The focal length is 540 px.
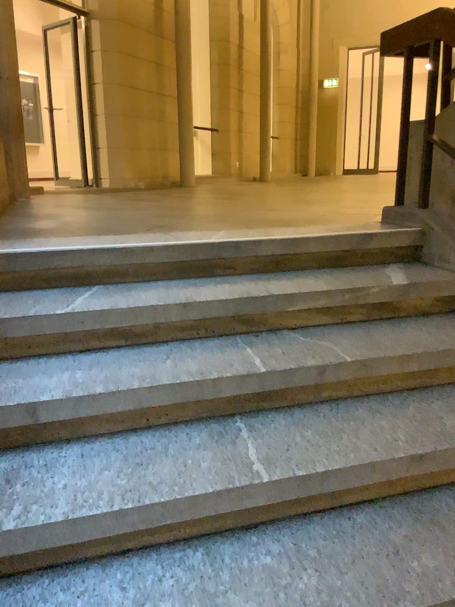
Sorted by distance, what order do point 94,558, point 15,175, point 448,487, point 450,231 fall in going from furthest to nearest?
point 15,175, point 450,231, point 448,487, point 94,558

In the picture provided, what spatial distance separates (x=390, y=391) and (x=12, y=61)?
395cm

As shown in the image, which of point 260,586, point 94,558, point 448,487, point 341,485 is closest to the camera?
point 260,586

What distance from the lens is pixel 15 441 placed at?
1503mm

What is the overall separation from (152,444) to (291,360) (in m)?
0.50

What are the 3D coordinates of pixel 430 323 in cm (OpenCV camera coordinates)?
(79, 8, 208)

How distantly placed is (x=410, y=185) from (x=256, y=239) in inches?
37.4

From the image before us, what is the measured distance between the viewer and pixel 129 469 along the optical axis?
4.56 ft

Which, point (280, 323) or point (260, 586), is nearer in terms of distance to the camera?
point (260, 586)

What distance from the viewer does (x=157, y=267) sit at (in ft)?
7.02

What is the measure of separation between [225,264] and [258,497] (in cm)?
109

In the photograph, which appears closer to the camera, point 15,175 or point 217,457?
point 217,457

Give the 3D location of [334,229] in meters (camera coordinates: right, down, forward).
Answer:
(0.50, -0.34, 2.49)

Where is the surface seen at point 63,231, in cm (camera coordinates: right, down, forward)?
(-73, -32, 241)

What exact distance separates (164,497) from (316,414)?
60cm

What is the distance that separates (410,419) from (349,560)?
0.52 m

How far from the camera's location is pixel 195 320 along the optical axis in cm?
190

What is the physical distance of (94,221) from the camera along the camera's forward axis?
277 centimetres

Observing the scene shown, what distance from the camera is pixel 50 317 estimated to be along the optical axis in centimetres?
174

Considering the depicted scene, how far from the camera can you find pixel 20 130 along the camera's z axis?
4316 mm

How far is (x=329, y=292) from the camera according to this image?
2.04 meters

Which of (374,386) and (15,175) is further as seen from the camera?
(15,175)

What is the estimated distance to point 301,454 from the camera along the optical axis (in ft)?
4.76
